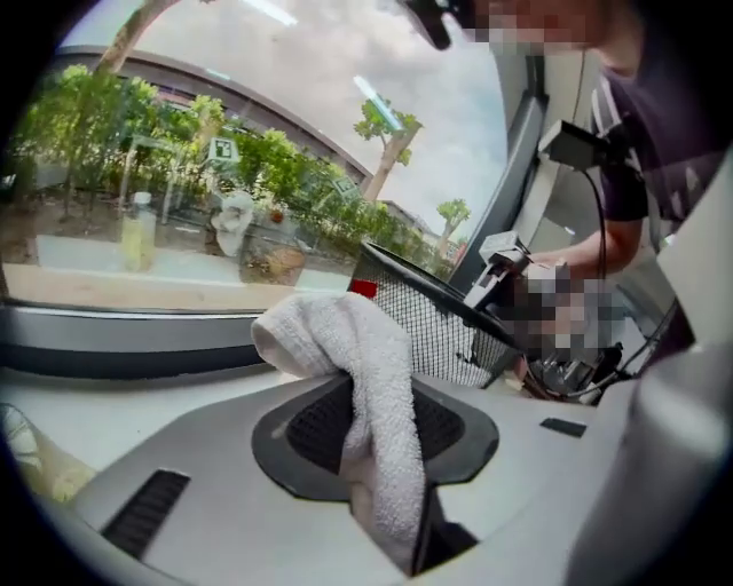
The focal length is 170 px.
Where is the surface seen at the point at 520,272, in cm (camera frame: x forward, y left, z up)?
(22.3, -24.0, 3.0)

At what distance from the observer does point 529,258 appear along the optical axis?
219 millimetres

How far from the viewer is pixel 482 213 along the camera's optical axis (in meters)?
0.924

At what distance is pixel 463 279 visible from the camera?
3.305ft

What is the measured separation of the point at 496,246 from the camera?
0.268m

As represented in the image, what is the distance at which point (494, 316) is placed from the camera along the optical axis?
262 millimetres

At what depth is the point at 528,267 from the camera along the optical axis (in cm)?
21.8

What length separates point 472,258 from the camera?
3.184 ft

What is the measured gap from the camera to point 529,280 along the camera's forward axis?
0.212 metres

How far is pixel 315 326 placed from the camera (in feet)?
0.317
